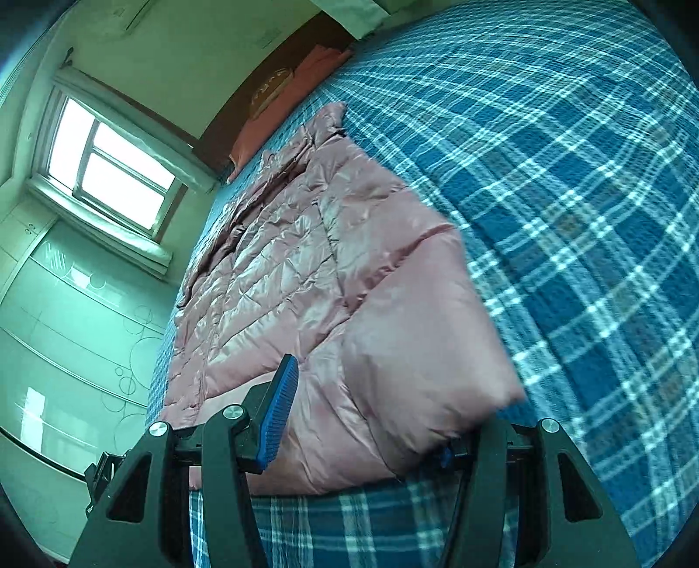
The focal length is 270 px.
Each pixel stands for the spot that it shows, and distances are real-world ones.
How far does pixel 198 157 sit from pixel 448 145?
2.168 meters

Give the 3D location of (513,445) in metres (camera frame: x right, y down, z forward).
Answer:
(0.048, 0.045, 0.061)

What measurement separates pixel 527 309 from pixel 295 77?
5.367 ft

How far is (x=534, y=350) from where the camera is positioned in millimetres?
85

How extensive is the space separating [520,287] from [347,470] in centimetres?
10.5

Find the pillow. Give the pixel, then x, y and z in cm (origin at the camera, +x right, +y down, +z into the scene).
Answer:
(297, 83), at (-30.9, -114.0, 111.6)

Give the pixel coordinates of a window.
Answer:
(114, 171)

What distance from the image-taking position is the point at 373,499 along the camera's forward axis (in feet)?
0.332

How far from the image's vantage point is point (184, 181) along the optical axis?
64.22 inches

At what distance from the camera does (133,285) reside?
6.541 feet

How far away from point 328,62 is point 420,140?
1422 millimetres

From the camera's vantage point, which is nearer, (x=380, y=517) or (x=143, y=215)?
(x=380, y=517)

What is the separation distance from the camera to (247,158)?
1.309 metres

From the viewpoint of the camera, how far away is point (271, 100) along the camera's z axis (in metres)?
1.191

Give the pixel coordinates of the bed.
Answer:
(568, 197)

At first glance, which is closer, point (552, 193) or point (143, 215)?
point (552, 193)

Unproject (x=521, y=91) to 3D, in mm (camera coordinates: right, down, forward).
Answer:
(132, -160, 136)

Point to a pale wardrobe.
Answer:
(66,332)

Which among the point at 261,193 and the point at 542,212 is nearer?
the point at 542,212

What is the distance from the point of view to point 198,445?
6.3cm

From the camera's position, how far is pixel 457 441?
6.7 cm
